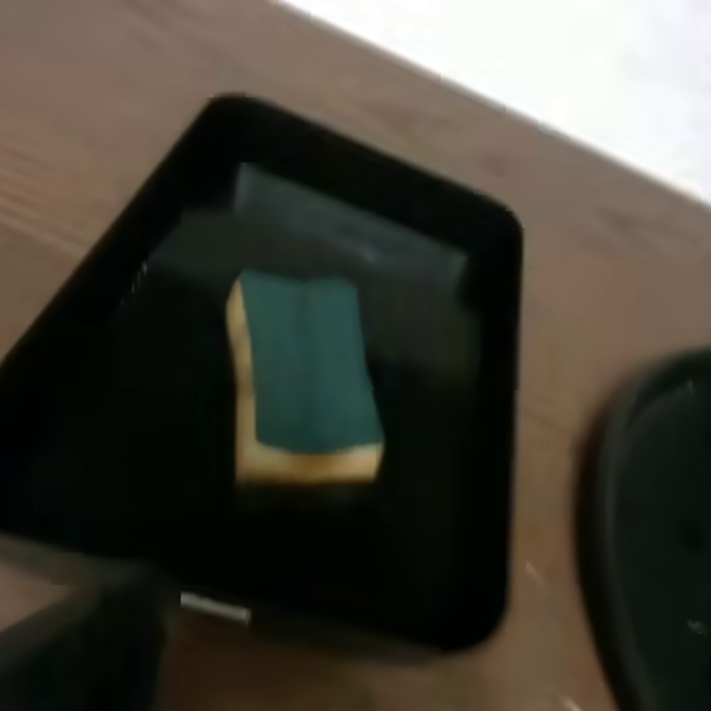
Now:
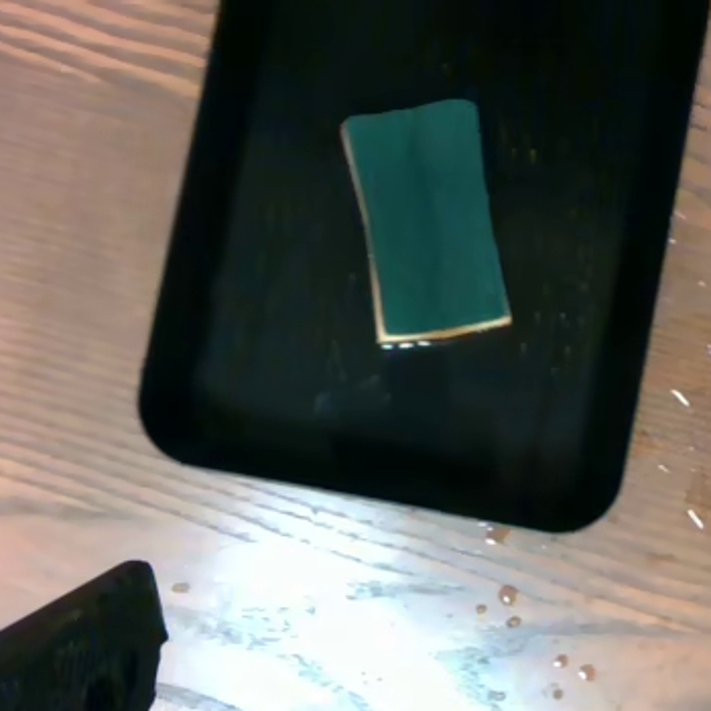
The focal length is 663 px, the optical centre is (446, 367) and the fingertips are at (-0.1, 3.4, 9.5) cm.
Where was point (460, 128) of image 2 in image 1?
[342, 299]
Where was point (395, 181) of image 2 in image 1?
[282, 322]
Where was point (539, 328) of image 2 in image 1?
[399, 499]
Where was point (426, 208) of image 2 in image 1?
[309, 346]
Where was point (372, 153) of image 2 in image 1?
[262, 300]
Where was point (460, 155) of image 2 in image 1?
[341, 318]
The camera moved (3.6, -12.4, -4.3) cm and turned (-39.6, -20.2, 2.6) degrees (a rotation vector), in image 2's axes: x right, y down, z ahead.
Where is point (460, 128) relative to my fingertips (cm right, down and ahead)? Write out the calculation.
Match in image 1: (342, 299)
Lens distortion: small
With the camera's turn undone = (342, 299) rotated by (39.6, 20.2, -2.6) degrees = (578, -314)
Parallax in y = -314 - 128 = -442 px
Pixels from centre = -314 - 367 = -681 px
Depth = (focal length · move down - pixels from centre · move ahead) / parallax = (663 · (-12.4) - (-681) · (-4.3)) / (-442) = (-8221.2 - 2928.3) / (-442) = -11149.5 / (-442) = 25.2 cm
Right of the camera = (x - centre x) · depth / focal length = (460 - 446) · 25.2 / 663 = 0.5 cm
Down from the camera = (y - centre y) · depth / focal length = (128 - 367) · 25.2 / 663 = -9.1 cm
Offset = (right, down, depth) - fingertips = (0.5, -9.1, 25.2) - (-0.1, 3.4, 9.5) = (0.6, -12.5, 15.7) cm
Between the fingers? no
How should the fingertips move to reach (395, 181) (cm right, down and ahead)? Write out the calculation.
Match in image 1: (282, 322)
Lens distortion: small
With the camera's turn undone = (282, 322) rotated by (39.6, 20.2, -2.6) degrees = (499, -250)
Parallax in y = -250 - 181 = -431 px
Pixels from centre = -250 - 367 = -617 px
Depth = (focal length · move down - pixels from centre · move ahead) / parallax = (663 · (-12.4) - (-617) · (-4.3)) / (-431) = (-8221.2 - 2653.1) / (-431) = -10874.3 / (-431) = 25.2 cm
Right of the camera = (x - centre x) · depth / focal length = (395 - 446) · 25.2 / 663 = -1.9 cm
Down from the camera = (y - centre y) · depth / focal length = (181 - 367) · 25.2 / 663 = -7.1 cm
Offset = (right, down, depth) - fingertips = (-1.9, -7.1, 25.2) - (-0.1, 3.4, 9.5) = (-1.8, -10.5, 15.7) cm
Between the fingers? no
